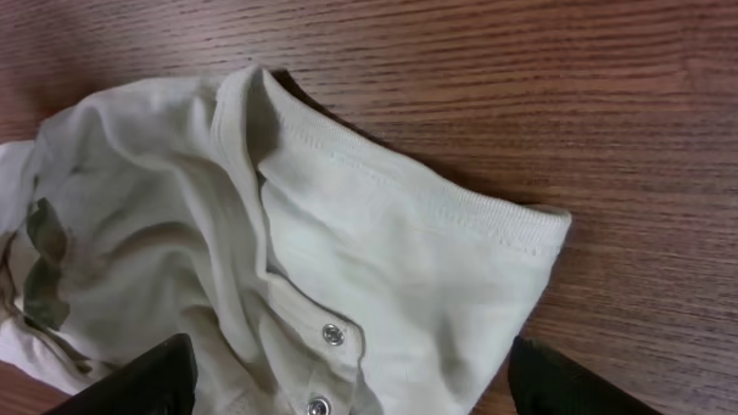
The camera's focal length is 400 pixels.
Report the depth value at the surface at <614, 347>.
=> ~5.1 inches
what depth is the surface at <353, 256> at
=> ~5.9 inches
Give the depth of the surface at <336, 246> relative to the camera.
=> ~6.0 inches
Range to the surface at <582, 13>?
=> ~4.6 inches
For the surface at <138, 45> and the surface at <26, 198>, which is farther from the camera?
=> the surface at <26, 198>
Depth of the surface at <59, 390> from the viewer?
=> ~9.3 inches
